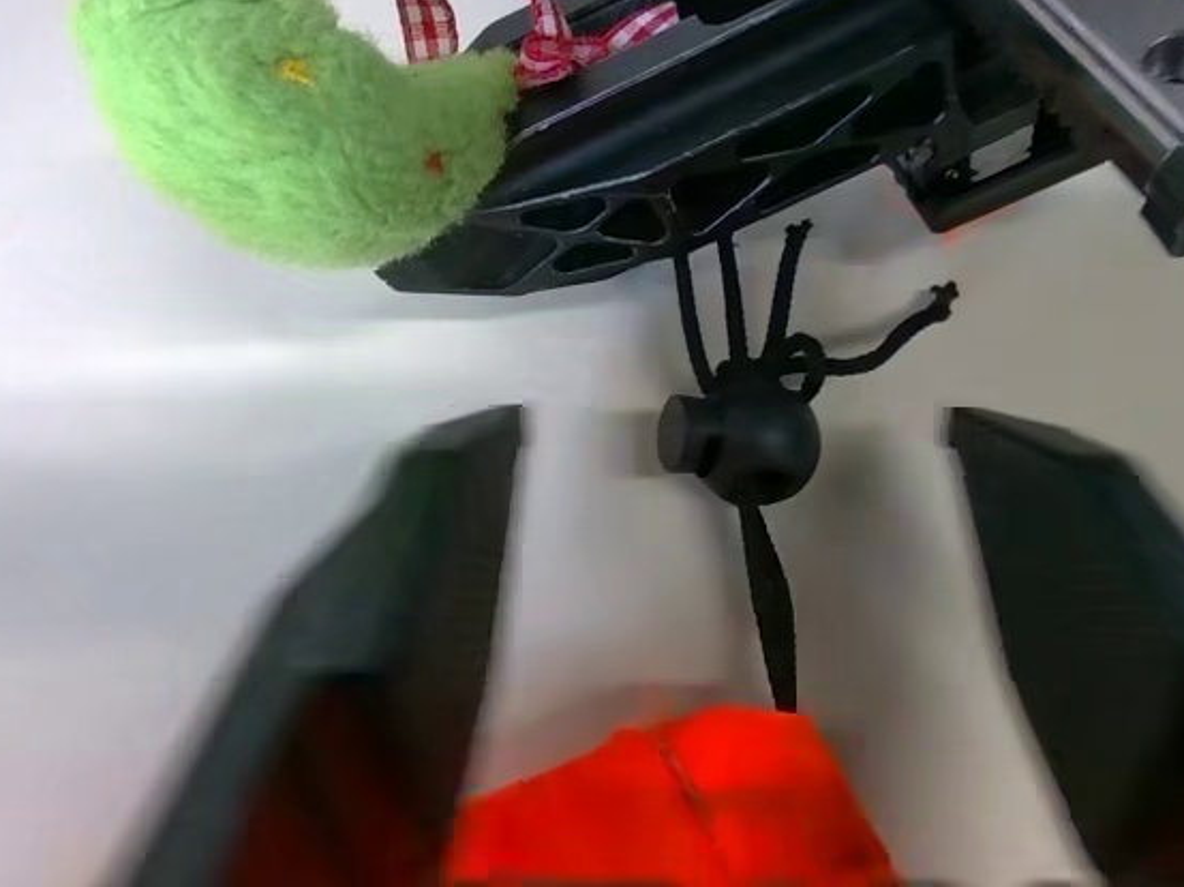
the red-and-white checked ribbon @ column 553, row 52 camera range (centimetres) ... 10.1
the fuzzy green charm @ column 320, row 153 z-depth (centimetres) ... 8.2
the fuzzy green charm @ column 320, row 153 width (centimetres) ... 2.6
